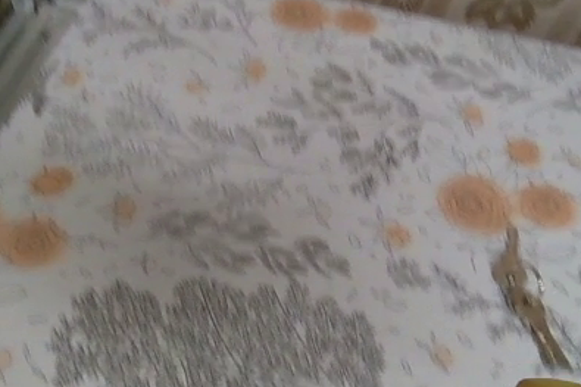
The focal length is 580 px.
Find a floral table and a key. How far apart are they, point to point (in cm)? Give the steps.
Floral table: pixel (224, 362), depth ≈ 26.6 cm
Key: pixel (530, 309), depth ≈ 28.5 cm
Difference across the image ≈ 15.5 cm
Depth difference = 28.5 - 26.6 = 1.9 cm
Distance = √(difference across the image² + depth difference²) = √(15.5² + 1.9²) = 15.6 cm
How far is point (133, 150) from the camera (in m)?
0.334
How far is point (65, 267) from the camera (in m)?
0.291
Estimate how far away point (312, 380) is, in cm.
26.3
